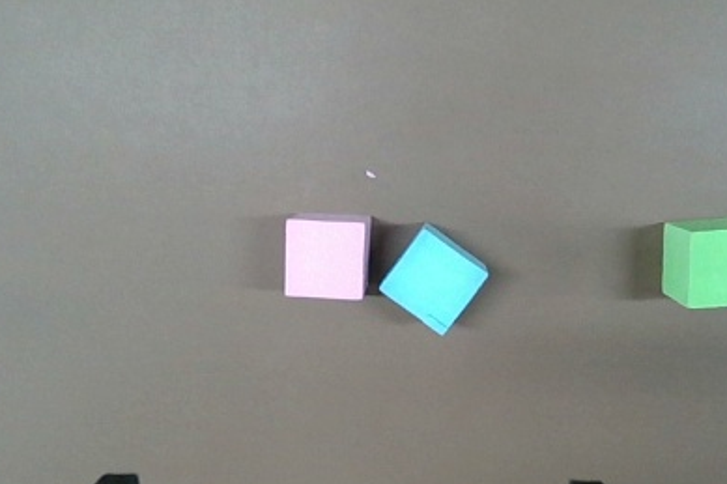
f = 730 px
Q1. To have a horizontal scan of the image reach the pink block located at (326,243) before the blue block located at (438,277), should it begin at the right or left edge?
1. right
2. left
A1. 2

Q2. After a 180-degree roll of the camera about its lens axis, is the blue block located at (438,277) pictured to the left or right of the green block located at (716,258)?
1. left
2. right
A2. 2

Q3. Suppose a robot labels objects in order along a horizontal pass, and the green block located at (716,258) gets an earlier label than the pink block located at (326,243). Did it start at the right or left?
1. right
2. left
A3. 1

